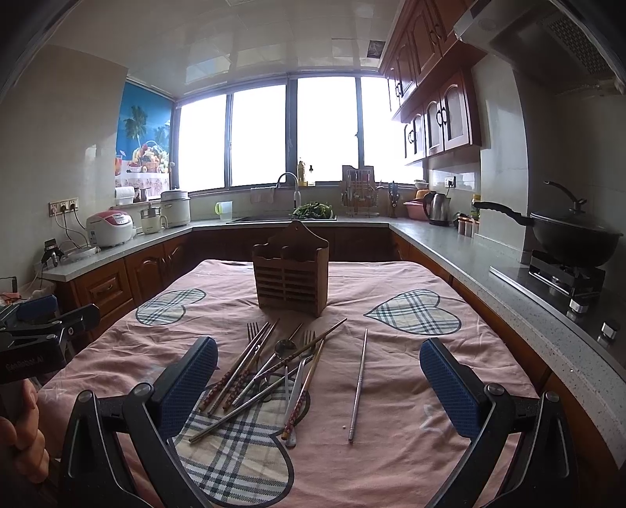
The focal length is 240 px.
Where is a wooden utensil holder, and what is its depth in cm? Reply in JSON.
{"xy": [290, 269], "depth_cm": 47.4}
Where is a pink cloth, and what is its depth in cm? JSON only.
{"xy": [352, 469], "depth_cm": 17.2}
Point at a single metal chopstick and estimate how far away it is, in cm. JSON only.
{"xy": [359, 384], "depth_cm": 28.7}
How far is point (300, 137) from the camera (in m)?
2.10
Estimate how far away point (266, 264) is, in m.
0.49
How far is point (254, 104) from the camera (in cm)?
201.3
